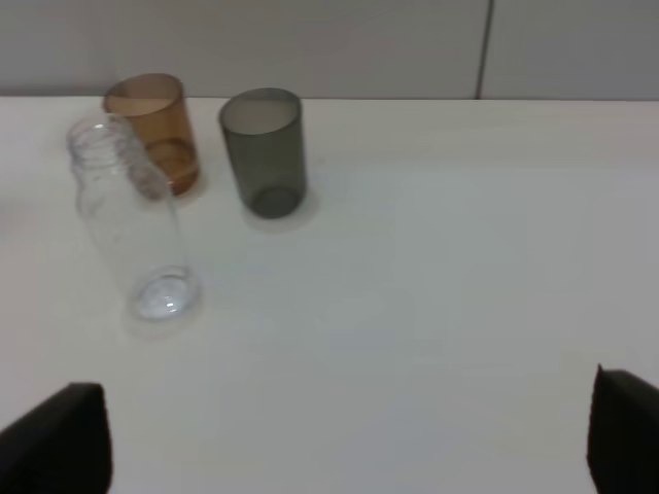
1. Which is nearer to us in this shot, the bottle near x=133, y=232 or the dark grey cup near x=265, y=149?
the bottle
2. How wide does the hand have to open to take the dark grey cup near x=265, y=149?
6.3 centimetres
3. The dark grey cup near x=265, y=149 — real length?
11.2 centimetres
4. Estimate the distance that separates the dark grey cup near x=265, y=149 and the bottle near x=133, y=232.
13.2 centimetres
